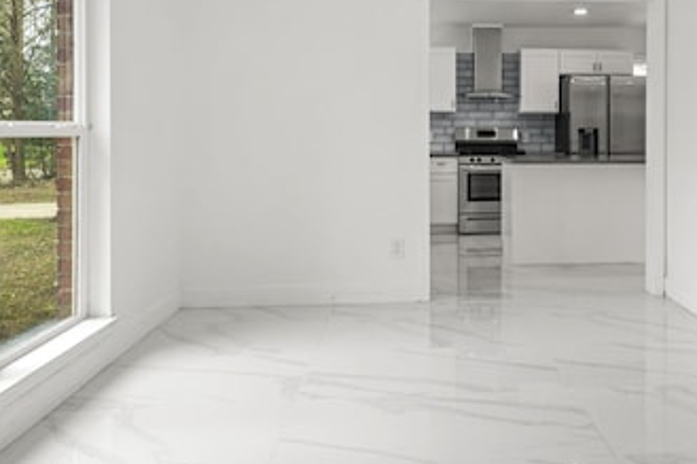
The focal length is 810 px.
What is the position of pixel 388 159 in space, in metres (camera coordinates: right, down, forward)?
(0.26, -0.46, 5.15)

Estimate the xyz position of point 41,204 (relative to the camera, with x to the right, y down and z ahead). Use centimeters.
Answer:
(-127, -13, 364)

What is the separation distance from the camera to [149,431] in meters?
3.19

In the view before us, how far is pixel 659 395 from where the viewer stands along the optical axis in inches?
130

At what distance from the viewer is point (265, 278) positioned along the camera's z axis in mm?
5274

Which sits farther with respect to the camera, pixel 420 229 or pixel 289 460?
pixel 420 229

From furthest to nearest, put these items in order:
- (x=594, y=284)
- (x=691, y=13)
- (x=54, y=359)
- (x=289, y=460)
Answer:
(x=594, y=284), (x=691, y=13), (x=54, y=359), (x=289, y=460)

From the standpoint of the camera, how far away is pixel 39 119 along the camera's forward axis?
11.8 ft

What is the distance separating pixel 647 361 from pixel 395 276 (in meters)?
1.90

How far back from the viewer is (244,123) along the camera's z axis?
16.9 ft

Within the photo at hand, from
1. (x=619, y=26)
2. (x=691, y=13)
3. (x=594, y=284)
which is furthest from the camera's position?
(x=619, y=26)

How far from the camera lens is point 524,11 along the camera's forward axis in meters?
7.87

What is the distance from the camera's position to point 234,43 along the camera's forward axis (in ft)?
16.7

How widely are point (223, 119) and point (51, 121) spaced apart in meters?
1.55

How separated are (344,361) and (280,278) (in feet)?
4.55

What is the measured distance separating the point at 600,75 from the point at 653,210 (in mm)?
3627

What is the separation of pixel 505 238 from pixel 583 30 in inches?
113

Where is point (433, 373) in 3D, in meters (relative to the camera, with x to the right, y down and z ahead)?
(0.39, 0.64, 3.73)

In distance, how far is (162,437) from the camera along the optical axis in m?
3.12

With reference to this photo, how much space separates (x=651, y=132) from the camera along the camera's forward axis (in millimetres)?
5085

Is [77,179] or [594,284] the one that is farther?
[594,284]

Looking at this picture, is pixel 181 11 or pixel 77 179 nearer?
pixel 77 179

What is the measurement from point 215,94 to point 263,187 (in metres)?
0.65
